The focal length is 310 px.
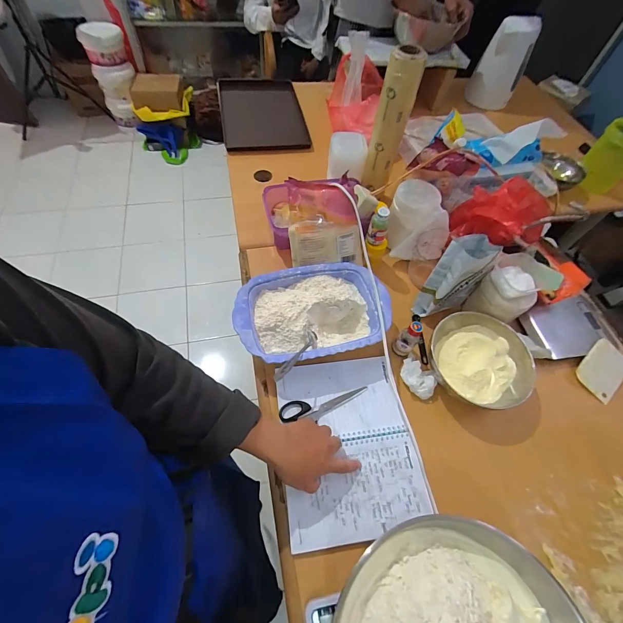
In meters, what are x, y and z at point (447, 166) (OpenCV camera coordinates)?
(0.273, -0.290, 0.629)

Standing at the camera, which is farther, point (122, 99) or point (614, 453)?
point (122, 99)

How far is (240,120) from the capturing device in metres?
1.109

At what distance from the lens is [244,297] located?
0.555m

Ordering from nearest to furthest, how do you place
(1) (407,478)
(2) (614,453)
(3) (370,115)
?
1. (1) (407,478)
2. (2) (614,453)
3. (3) (370,115)

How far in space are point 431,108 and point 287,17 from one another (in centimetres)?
108.4

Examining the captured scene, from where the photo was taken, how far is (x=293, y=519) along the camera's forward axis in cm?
44.4

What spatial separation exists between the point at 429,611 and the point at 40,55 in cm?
279.8

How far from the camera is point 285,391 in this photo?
53.6 cm

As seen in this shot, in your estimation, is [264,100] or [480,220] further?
[264,100]

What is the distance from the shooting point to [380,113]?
637 mm

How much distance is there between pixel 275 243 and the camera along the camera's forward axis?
66.5cm

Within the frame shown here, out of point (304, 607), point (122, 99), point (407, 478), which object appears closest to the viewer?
point (304, 607)

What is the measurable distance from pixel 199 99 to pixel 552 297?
218.4cm

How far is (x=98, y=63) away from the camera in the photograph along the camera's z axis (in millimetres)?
1679

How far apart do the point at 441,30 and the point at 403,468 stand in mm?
1120

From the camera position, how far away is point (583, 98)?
5.506ft

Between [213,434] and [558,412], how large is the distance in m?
0.586

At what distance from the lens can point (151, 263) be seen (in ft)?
5.375

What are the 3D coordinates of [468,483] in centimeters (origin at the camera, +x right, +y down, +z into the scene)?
(24.6, 26.9, 49.3)

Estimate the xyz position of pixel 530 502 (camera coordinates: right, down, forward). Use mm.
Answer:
(339, 296, 487)

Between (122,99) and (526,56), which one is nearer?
(526,56)

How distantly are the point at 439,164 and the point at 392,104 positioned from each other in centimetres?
14.8
